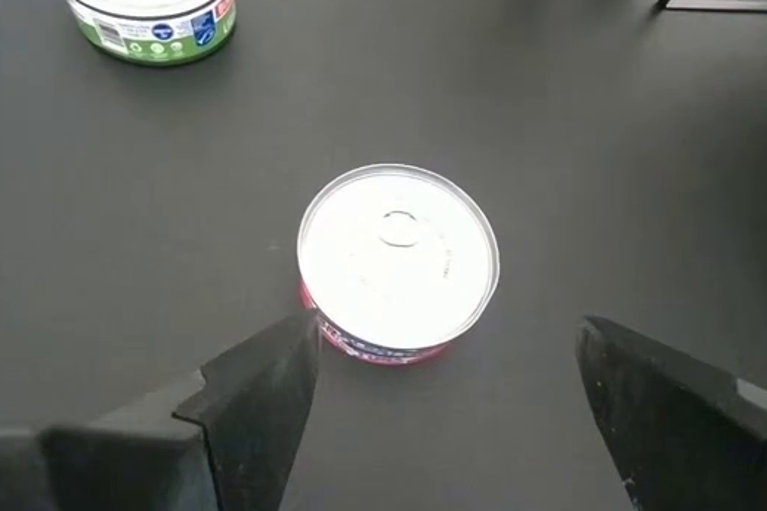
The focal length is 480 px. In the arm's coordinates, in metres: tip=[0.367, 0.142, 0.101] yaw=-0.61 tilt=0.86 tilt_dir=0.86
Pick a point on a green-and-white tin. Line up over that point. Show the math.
Green-and-white tin: pixel (158, 21)
Where the gripper would land: (403, 413)
Offset right in the picture ≈ -0.130 m
Offset up in the picture ≈ 0.175 m
Picture right, in the arm's axes = (cos(yaw), sin(yaw)) = (cos(-0.61), sin(-0.61)) = (0.820, -0.573)
Picture up, in the arm's axes = (-sin(yaw), cos(yaw)) = (0.573, 0.820)
Move = offset right × picture right + offset up × picture up = -0.130 × (0.820, -0.573) + 0.175 × (0.573, 0.820) = (-0.006, 0.218) m
Goal = tip + move = (0.367, 0.142) + (-0.006, 0.218) = (0.361, 0.360) m
Length of the move = √((-0.006)² + 0.218²) = 0.218 m
Lined up to begin with (within 0.02 m)? 0.218 ≥ 0.02, so no
